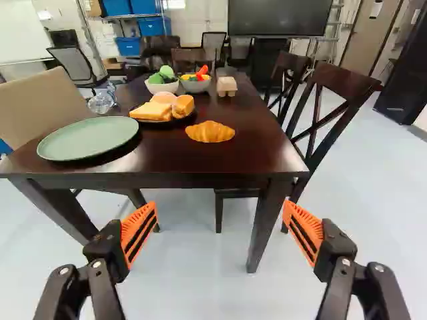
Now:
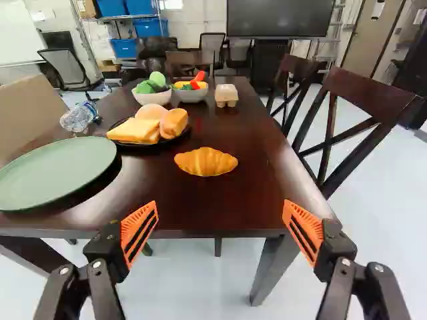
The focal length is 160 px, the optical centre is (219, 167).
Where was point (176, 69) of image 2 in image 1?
[180, 65]
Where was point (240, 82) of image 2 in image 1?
[240, 77]
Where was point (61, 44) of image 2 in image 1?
[67, 42]
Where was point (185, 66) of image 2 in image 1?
[188, 64]
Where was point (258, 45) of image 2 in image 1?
[258, 43]
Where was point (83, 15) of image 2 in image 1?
[89, 14]
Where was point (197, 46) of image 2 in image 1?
[198, 45]
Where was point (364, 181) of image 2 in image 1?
[355, 171]
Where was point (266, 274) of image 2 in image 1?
[258, 230]
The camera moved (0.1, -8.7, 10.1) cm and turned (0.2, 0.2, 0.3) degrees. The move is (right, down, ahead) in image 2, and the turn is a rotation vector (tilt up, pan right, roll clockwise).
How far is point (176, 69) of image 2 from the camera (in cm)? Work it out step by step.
Match in image 1: (180, 65)
Lens distortion: small
With the camera's turn undone = (180, 65) rotated by (-0.2, -0.2, -0.3) degrees = (179, 66)
Shift in x = 179 − 176 = 3 px, too small to triangulate
Depth ≈ 105.0 cm
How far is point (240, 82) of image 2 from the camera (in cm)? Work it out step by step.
Match in image 1: (240, 77)
Lens distortion: small
With the camera's turn undone = (240, 77) rotated by (-0.2, -0.2, -0.3) degrees = (239, 78)
Shift in y = 78 − 82 = -4 px, too small to triangulate
Depth ≈ 102.6 cm
